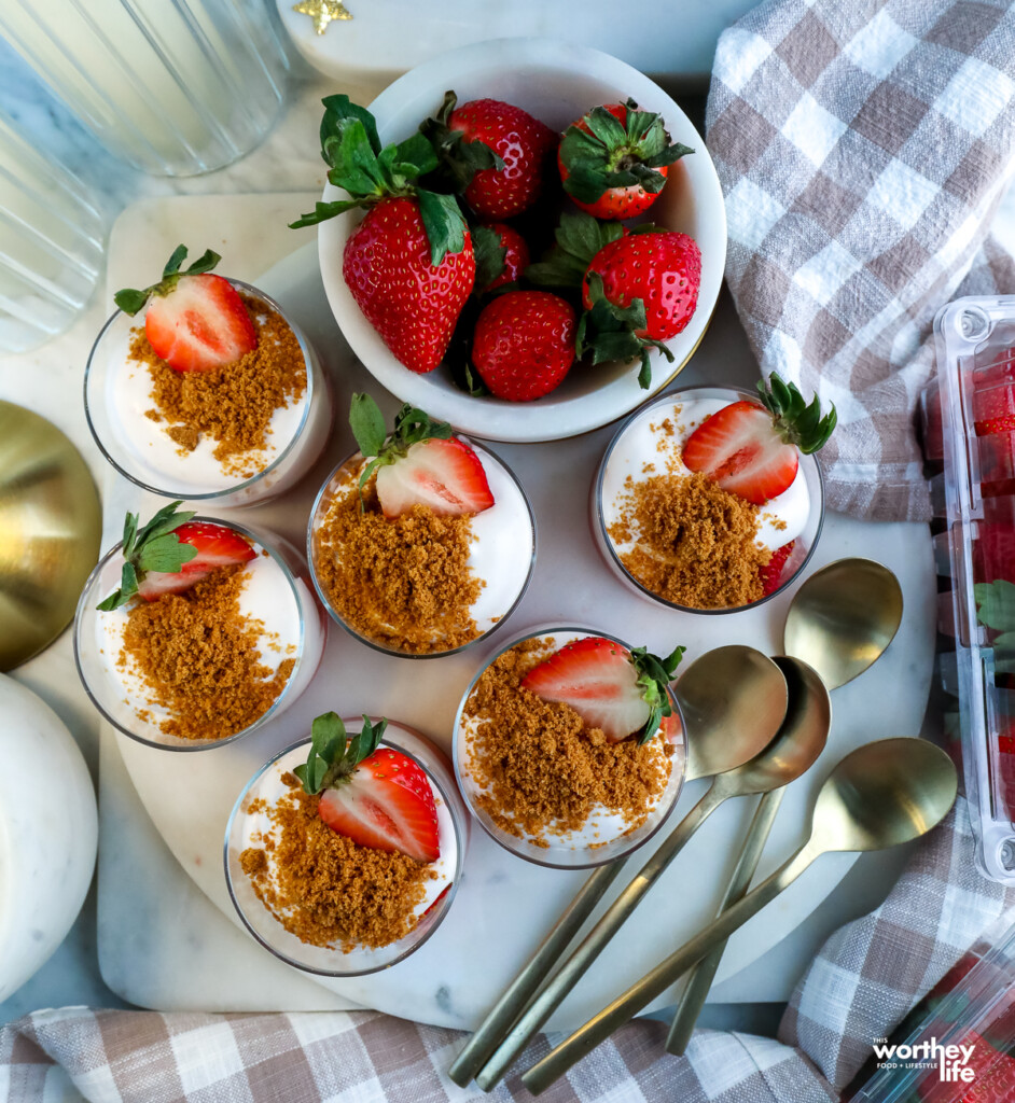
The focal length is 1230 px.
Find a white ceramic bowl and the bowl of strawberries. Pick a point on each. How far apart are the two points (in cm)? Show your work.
White ceramic bowl: at (556, 105), depth ≈ 35.4 cm
Bowl of strawberries: at (518, 237), depth ≈ 35.7 cm
Offset in the image plane ≈ 3.9 cm
Depth offset = 35.7 - 35.4 = 0.3 cm
Distance = sqrt(offset in the image plane^2 + depth offset^2) = sqrt(3.9^2 + 0.3^2) = 3.9 cm
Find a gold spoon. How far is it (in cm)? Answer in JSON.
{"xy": [843, 652], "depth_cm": 38.9}
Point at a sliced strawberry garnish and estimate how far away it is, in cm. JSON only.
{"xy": [607, 685], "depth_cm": 35.0}
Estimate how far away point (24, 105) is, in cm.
42.5
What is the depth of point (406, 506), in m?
0.349
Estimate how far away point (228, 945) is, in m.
0.394
